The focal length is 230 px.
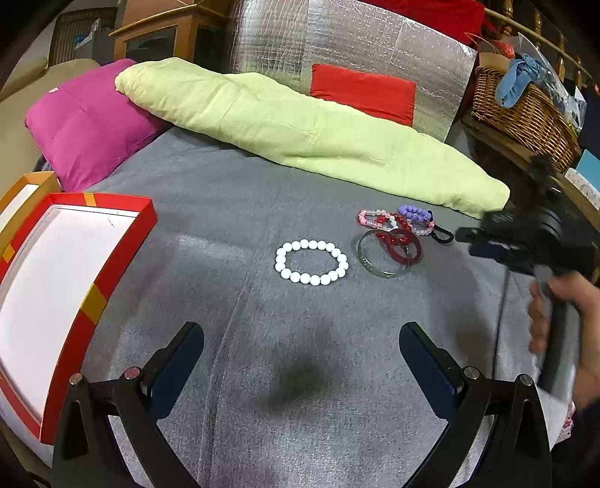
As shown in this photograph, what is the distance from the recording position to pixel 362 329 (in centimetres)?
18.0

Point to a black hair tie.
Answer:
[443,237]

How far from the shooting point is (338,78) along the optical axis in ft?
2.128

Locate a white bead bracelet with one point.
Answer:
[311,262]

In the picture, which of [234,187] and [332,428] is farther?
[234,187]

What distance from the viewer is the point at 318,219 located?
10.92 inches

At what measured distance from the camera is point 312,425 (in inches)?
4.83

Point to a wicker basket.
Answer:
(525, 109)

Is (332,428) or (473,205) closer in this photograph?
(332,428)

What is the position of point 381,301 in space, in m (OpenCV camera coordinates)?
(0.077, 0.042, 0.204)

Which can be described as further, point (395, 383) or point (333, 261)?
point (333, 261)

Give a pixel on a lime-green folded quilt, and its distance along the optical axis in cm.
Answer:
[308,131], 33.1 cm

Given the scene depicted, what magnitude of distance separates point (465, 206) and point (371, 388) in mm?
422

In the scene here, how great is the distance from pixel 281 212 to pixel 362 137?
219 mm

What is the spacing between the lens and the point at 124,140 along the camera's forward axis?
0.974 ft

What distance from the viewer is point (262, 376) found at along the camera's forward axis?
142 mm

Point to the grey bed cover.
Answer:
[263, 319]

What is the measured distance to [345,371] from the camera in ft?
0.501

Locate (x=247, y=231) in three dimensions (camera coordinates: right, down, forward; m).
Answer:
(-0.056, -0.028, 0.243)

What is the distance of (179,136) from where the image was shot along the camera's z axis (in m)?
0.363

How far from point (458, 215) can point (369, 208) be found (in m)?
0.237

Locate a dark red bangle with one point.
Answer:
(403, 250)

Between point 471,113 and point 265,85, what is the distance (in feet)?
2.410
